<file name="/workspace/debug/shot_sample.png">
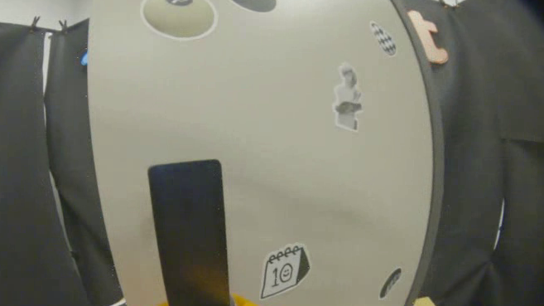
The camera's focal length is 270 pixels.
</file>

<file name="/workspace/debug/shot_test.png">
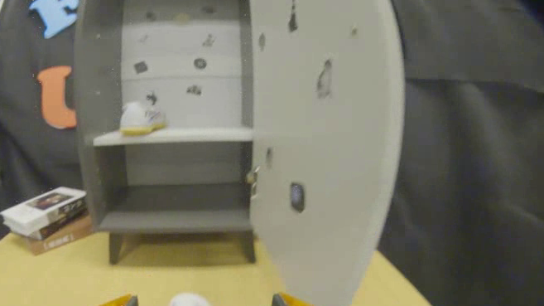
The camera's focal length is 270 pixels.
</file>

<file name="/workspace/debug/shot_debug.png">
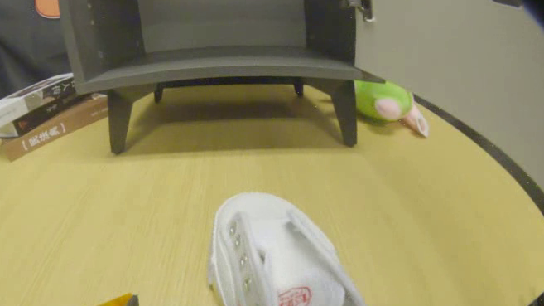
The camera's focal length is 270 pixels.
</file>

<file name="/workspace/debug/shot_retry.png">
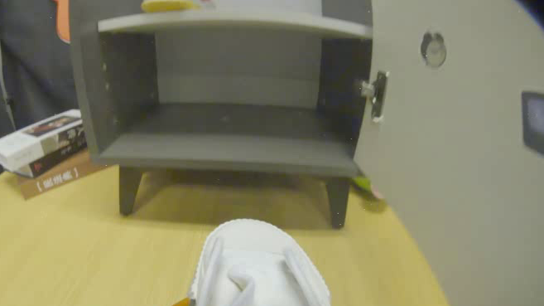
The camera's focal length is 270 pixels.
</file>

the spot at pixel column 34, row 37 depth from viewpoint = 55 cm
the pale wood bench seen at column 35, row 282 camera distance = 19 cm
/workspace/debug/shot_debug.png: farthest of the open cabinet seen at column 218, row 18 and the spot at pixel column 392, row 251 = the open cabinet seen at column 218, row 18
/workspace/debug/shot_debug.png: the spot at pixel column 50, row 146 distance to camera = 37 cm
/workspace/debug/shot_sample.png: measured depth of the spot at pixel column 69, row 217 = 85 cm
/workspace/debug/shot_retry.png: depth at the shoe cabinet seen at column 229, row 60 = 53 cm
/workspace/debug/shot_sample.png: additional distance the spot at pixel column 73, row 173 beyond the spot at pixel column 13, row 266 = 33 cm
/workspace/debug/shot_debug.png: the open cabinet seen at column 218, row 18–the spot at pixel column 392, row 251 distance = 56 cm
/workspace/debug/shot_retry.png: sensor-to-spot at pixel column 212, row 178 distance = 50 cm
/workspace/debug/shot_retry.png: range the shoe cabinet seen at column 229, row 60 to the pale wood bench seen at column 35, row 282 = 57 cm
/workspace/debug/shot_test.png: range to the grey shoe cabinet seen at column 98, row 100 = 50 cm
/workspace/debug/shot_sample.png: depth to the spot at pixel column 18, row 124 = 66 cm
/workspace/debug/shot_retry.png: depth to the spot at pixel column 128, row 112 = 39 cm
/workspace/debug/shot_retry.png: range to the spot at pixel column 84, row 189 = 42 cm
